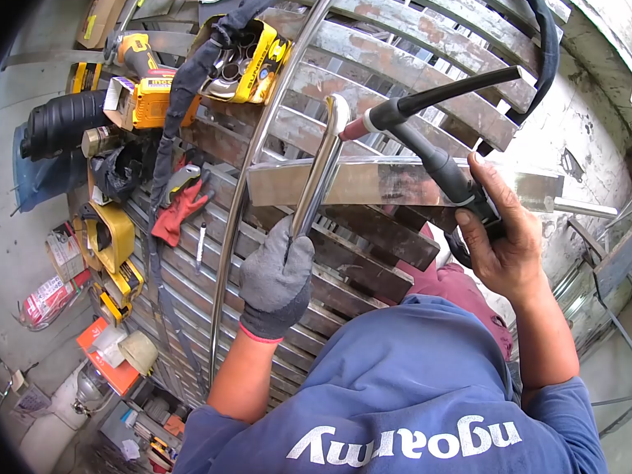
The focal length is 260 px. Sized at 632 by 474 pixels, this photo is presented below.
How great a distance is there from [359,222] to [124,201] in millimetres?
561

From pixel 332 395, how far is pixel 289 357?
1.085 ft

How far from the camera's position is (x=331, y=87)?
0.311m

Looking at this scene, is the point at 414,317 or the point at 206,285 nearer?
the point at 414,317

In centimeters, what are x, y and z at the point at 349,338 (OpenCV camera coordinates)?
(4.6, 14.8, 34.9)

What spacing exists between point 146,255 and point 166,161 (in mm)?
347

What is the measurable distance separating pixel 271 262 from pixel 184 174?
26.6 centimetres

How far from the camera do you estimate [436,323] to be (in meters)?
0.327

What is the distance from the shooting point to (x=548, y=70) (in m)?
0.185

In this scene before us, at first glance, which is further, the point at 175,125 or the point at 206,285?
the point at 206,285

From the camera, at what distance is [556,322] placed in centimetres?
19.5

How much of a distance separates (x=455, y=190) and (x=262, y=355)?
0.312 meters

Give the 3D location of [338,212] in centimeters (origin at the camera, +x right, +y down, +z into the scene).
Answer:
(3.4, -3.7, 38.6)

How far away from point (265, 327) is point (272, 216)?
0.180 meters

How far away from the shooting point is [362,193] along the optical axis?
0.286 metres

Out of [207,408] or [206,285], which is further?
[206,285]

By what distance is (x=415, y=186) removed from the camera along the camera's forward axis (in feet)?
0.871

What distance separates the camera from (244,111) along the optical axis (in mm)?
362

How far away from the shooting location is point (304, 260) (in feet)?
0.975

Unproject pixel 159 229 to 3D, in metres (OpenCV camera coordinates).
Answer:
(-0.346, -0.016, 0.480)

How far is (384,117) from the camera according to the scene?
0.178 metres
